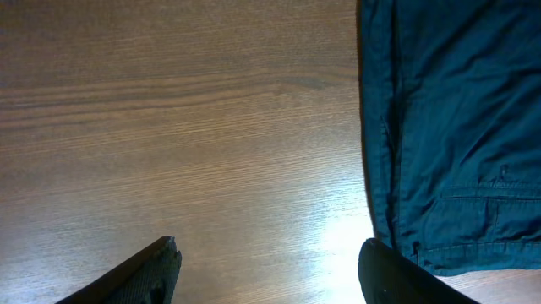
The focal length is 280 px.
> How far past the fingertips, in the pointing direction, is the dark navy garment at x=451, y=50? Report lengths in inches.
Looks like 9.1 inches.
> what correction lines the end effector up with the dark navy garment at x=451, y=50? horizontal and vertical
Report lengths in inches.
Jog 7.5 inches right and 2.0 inches up.
